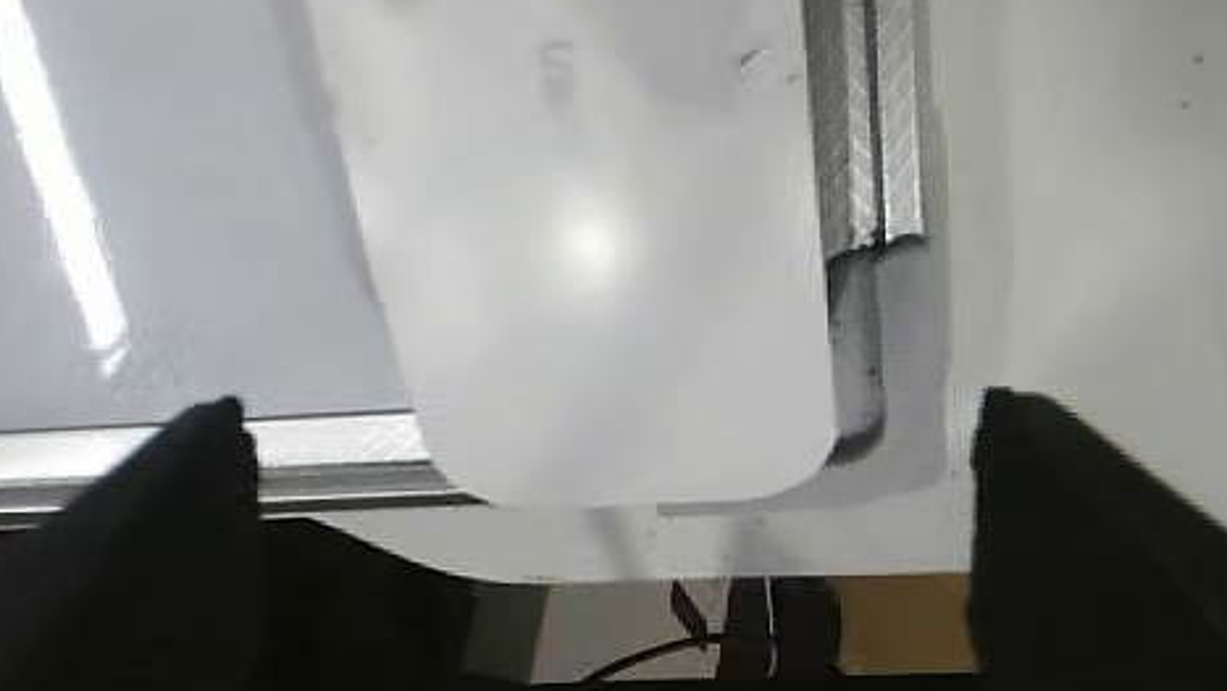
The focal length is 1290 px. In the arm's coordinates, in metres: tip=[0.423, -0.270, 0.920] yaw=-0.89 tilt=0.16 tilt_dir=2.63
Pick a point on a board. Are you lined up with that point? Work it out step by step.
Board: at (40, 24)
Spot straight below the gripper: (663, 202)
Offset right in the picture ≈ -0.102 m
Offset up in the picture ≈ 0.009 m
Picture right, in the arm's axes = (cos(yaw), sin(yaw)) = (cos(-0.89), sin(-0.89)) = (0.629, -0.777)
Picture up, in the arm's axes = (-sin(yaw), cos(yaw)) = (0.777, 0.629)
Move = offset right * picture right + offset up * picture up = -0.102 * (0.629, -0.777) + 0.009 * (0.777, 0.629) = (-0.057, 0.085) m
Goal = tip + move = (0.423, -0.270) + (-0.057, 0.085) = (0.366, -0.185) m
Distance to move = sqrt((-0.057)^2 + 0.085^2) = 0.102 m
Lined up (within 0.02 m)? 0.102 >= 0.02, so no
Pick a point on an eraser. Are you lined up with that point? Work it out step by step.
Eraser: at (566, 77)
Spot straight below the gripper: (663, 202)
Offset right in the picture ≈ -0.013 m
Offset up in the picture ≈ 0.017 m
Picture right, in the arm's axes = (cos(yaw), sin(yaw)) = (cos(-0.89), sin(-0.89)) = (0.629, -0.777)
Picture up, in the arm's axes = (-sin(yaw), cos(yaw)) = (0.777, 0.629)
Move = offset right * picture right + offset up * picture up = -0.013 * (0.629, -0.777) + 0.017 * (0.777, 0.629) = (0.005, 0.021) m
Goal = tip + move = (0.423, -0.270) + (0.005, 0.021) = (0.428, -0.249) m
Distance to move = sqrt(0.005^2 + 0.021^2) = 0.022 m
Lined up (within 0.02 m)? 0.022 >= 0.02, so no
